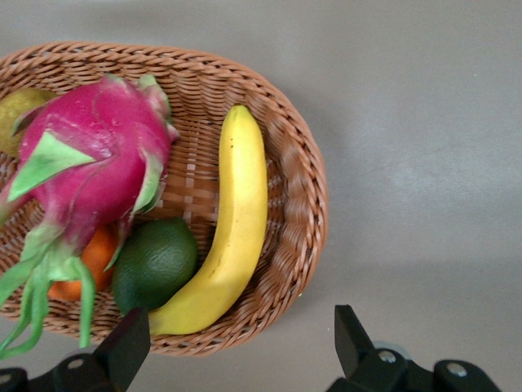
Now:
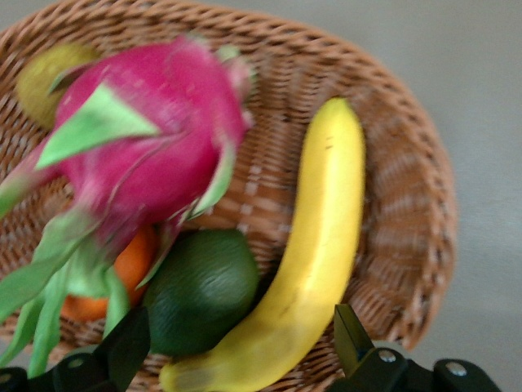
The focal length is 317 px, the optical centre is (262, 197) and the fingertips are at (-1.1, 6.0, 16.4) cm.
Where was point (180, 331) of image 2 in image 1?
[138, 297]
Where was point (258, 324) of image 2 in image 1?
[194, 285]
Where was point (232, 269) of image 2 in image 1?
[170, 248]
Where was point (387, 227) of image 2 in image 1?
[292, 200]
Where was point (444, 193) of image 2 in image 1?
[315, 172]
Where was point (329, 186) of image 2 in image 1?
[236, 176]
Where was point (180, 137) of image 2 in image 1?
[113, 159]
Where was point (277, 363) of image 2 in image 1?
[210, 311]
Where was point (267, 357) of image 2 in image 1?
[201, 307]
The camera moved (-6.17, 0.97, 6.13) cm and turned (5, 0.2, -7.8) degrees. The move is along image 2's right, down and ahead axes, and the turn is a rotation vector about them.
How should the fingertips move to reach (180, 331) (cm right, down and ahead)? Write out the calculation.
In image 1: (138, 297)
Lens distortion: small
Corrected for the turn = (138, 297) rotated by (-5, -0.2, 7.8) degrees = (118, 310)
Disparity in x = 118 − 180 = -62 px
Pixels from centre = 118 − 262 = -144 px
Depth = (focal length × move right − pixels from centre × move ahead) / disparity = (317 × (-6.17) − (-144) × 6.13) / (-62) = (-1955.89 − (-882.72)) / (-62) = -1073.17 / (-62) = 17.3 cm
Right of the camera ≈ -4.6 cm
Down from the camera ≈ 7.5 cm
Offset = (right, down, depth) − fingertips = (-4.6, 7.5, 17.3) − (-1.1, 6.0, 16.4) = (-3.5, 1.5, 0.9) cm
Between the fingers? maybe
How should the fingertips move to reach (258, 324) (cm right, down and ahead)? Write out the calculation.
In image 1: (194, 285)
Lens distortion: small
Corrected for the turn = (194, 285) rotated by (-5, -0.2, 7.8) degrees = (177, 305)
Disparity in x = 177 − 258 = -81 px
Pixels from centre = 177 − 262 = -85 px
Depth = (focal length × move right − pixels from centre × move ahead) / disparity = (317 × (-6.17) − (-85) × 6.13) / (-81) = (-1955.89 − (-521.05)) / (-81) = -1434.84 / (-81) = 17.7 cm
Right of the camera = (x − centre x) × depth / focal length = (258 − 262) × 17.7 / 317 = -0.2 cm
Down from the camera = (y − centre y) × depth / focal length = (324 − 197) × 17.7 / 317 = 7.1 cm
Offset = (right, down, depth) − fingertips = (-0.2, 7.1, 17.7) − (-1.1, 6.0, 16.4) = (0.9, 1.1, 1.3) cm
Between the fingers? maybe
